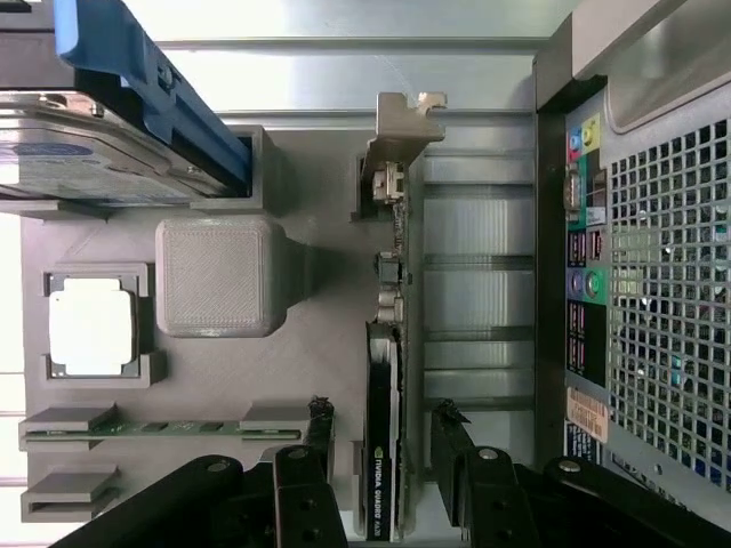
**Question:** Depth of the memory stick at column 171, row 427 minus depth of the open computer case at column 663, row 284 (centimetres)? Use a full sentence.
**Answer:** With the open computer case at column 663, row 284 set to zero depth, the memory stick at column 171, row 427 sits at 7.2 cm.

**Question:** The processor chip at column 94, row 325 is less than 9 cm from camera, true? Return a boolean.
**Answer:** False

**Question:** Find the distance between the gpu at column 384, row 457 and the camera. (in centimetres) Use a full sentence.
**Answer:** The gpu at column 384, row 457 sits 17.1 cm from the camera.

**Question:** Tell me the distance between pixel column 639, row 186 and the gpu at column 384, row 457. (in centimetres) Use a full sentence.
**Answer:** The direct distance between pixel column 639, row 186 and the gpu at column 384, row 457 works out to 14.3 cm.

**Question:** i need the depth for the hard drive at column 104, row 148
(in centimetres) Use a full sentence.
**Answer:** Measured from the camera, the hard drive at column 104, row 148 is 12.7 cm away.

**Question:** Which is nearer to us in this shot, pixel column 570, row 472 or the gray holder tray at column 327, row 343? Use a full sentence.
**Answer:** The nearer to the camera, of pixel column 570, row 472 and the gray holder tray at column 327, row 343, is pixel column 570, row 472.

